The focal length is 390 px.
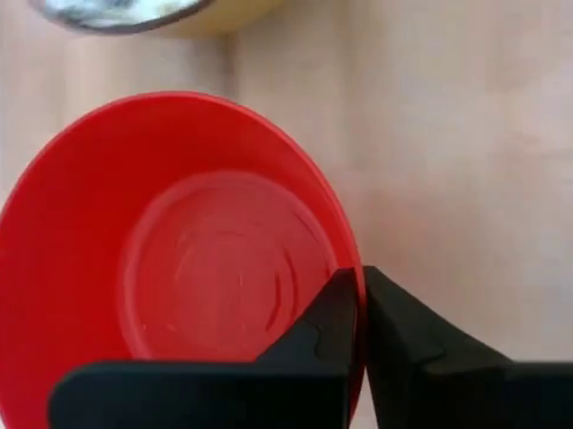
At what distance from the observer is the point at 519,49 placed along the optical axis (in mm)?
123

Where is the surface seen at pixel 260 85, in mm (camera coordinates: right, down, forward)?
(-10, -53, 158)

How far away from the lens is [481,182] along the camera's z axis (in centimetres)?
12.6

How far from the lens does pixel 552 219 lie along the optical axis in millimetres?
118

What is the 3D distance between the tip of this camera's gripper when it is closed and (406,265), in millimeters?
36

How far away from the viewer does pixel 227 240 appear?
0.139 meters

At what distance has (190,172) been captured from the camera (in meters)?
0.137

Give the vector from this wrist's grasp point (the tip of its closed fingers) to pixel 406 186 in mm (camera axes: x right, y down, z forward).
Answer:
(25, -29, 28)

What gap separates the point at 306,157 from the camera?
9.7 cm

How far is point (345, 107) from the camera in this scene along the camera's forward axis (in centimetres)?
14.5

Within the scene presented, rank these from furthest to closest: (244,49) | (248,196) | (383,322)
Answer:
1. (244,49)
2. (248,196)
3. (383,322)

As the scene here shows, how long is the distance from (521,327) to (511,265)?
0.020 metres

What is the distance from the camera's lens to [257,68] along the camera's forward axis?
0.159 m

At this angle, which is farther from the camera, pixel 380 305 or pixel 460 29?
pixel 460 29

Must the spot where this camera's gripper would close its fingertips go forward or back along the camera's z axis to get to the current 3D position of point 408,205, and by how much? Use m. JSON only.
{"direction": "forward", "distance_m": 0.027}

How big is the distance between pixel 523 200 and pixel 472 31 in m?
0.061

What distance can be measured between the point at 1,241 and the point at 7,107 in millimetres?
125

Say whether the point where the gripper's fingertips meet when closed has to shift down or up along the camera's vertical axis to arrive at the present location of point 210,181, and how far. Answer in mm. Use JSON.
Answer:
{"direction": "up", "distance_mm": 31}

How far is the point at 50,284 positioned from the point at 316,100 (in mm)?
114

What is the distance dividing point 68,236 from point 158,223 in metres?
0.029

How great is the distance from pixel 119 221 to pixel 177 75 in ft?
0.234

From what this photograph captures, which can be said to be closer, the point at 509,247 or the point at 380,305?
the point at 380,305

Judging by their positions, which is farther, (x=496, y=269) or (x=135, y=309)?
(x=135, y=309)

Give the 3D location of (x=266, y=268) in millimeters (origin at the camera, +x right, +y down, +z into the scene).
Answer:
(-7, 19, 135)

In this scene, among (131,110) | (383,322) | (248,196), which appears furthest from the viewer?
(248,196)

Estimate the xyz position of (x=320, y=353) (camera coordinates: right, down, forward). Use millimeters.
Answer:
(5, 22, 60)

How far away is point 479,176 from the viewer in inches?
4.99
